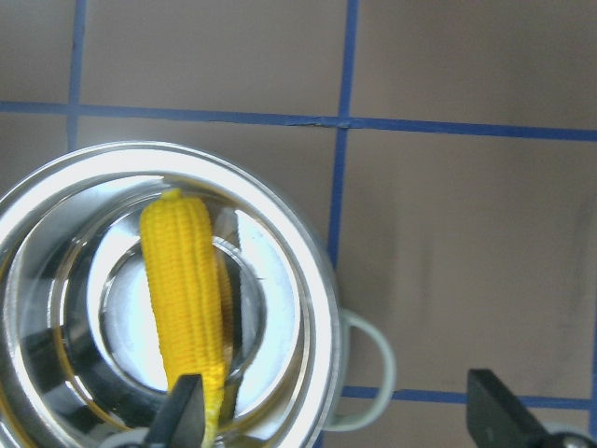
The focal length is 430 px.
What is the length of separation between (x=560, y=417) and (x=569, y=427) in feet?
0.039

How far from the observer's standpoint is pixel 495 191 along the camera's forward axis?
0.389m

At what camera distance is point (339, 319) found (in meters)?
0.271

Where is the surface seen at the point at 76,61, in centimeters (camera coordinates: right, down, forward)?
(-20.4, -15.0, 39.5)

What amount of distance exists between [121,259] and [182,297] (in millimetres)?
84

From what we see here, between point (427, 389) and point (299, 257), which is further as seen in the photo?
point (427, 389)

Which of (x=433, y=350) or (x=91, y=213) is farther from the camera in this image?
(x=433, y=350)

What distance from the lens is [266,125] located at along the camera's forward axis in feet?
1.287

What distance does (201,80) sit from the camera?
39.3cm

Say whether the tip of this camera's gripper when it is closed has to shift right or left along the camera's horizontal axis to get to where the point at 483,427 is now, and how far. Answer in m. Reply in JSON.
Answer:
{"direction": "right", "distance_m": 0.044}

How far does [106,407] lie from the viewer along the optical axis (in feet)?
1.130

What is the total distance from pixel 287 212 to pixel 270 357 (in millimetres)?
145

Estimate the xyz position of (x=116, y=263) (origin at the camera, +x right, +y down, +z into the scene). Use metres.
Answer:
(-0.152, 0.031, 0.358)

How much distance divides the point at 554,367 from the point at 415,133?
246mm

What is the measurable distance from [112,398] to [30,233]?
15.0 cm

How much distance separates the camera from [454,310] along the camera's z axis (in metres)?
0.390

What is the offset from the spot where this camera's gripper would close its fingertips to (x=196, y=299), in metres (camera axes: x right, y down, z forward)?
(-0.086, -0.005, 0.150)

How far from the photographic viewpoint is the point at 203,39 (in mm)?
393

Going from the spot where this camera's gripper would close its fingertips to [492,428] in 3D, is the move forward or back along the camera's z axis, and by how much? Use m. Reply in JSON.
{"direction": "back", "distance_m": 0.034}

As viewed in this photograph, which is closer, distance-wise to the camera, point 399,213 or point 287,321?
point 287,321

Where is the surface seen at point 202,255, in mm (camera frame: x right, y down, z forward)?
(-70, 22, 315)

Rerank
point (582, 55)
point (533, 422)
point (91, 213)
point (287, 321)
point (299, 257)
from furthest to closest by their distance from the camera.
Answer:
point (582, 55) > point (287, 321) > point (91, 213) > point (299, 257) > point (533, 422)

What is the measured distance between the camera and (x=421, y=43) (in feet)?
1.280

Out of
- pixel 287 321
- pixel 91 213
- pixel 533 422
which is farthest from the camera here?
pixel 287 321

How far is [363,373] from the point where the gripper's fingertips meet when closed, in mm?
248

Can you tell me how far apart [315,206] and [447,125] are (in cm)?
13.9

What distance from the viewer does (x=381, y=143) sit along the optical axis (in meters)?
0.390
